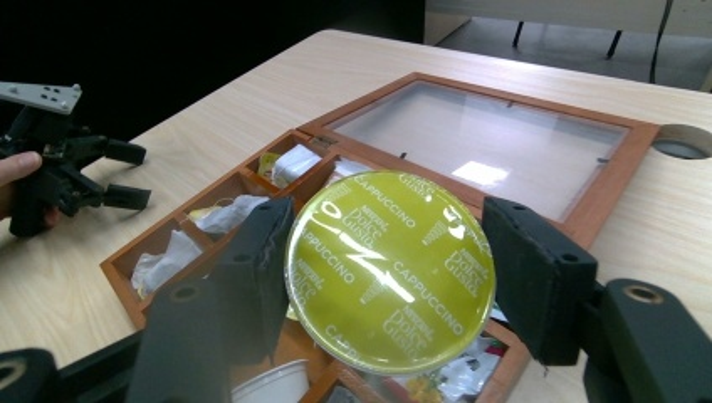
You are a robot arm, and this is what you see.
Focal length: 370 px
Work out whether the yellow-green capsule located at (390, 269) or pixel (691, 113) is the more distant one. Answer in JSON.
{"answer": "pixel (691, 113)"}

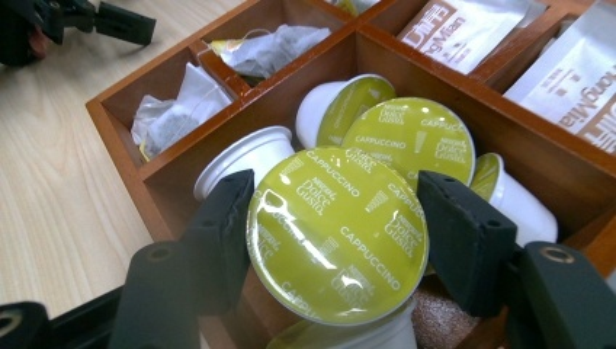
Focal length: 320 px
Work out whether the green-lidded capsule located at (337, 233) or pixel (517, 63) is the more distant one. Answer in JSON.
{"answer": "pixel (517, 63)"}

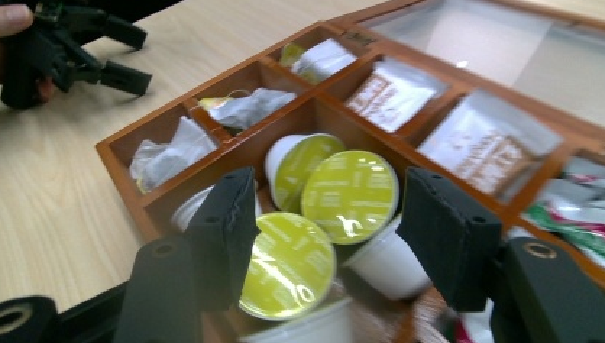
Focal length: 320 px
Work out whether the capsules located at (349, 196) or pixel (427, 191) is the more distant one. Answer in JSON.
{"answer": "capsules located at (349, 196)"}

